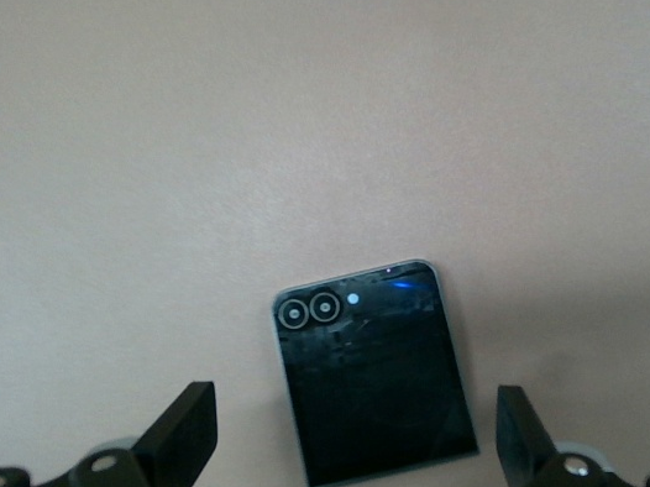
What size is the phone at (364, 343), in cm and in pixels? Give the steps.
Actual span ≈ 8.6 cm
Endpoints: (349, 274), (394, 472)
Apparent span = √((394 − 349)² + (472 − 274)²) = 203 px
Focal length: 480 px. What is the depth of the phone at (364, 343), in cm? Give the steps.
Depth = focal length × actual span / apparent span = 480 × 8.6 / 203 = 20.3 cm
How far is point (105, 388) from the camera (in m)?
0.22
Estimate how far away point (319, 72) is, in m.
0.23
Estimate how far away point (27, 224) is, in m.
0.23
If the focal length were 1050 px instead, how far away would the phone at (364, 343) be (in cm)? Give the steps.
Depth = focal length × actual span / apparent span = 1050 × 8.6 / 203 = 44.5 cm
